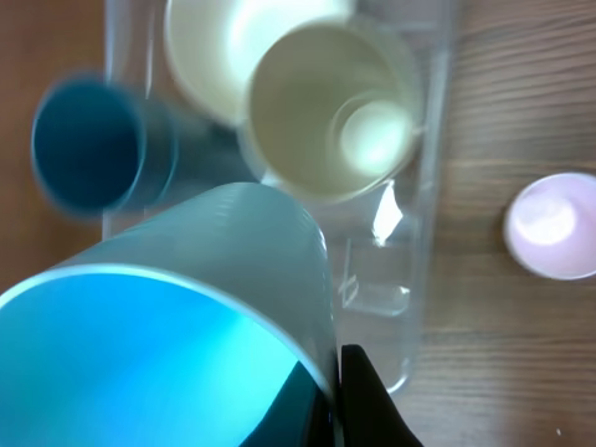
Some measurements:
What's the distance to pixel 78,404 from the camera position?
10.9 cm
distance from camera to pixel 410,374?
40.9 cm
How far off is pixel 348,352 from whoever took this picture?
8.6 cm
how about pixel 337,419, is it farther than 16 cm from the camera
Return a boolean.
False
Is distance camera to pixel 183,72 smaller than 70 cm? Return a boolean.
True
